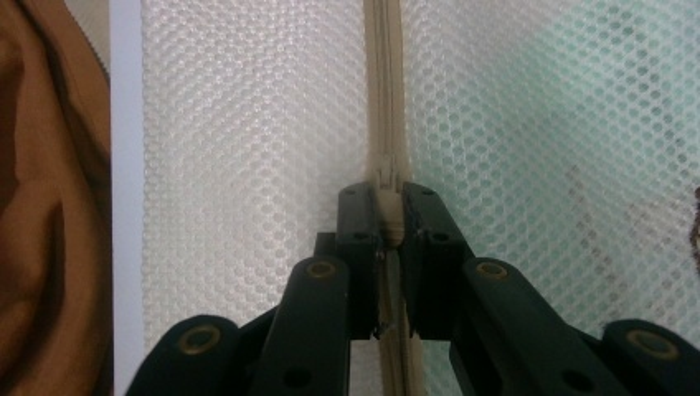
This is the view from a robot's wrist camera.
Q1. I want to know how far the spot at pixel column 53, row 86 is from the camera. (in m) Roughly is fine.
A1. 0.18 meters

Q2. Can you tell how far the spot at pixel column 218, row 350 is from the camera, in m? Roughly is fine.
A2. 0.06 meters

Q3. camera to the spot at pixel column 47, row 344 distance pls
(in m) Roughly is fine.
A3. 0.18 meters

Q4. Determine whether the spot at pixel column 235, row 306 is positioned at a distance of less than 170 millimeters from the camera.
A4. yes

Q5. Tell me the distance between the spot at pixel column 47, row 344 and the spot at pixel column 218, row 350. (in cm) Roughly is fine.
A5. 19 centimeters

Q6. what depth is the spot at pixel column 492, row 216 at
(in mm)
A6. 119 millimeters

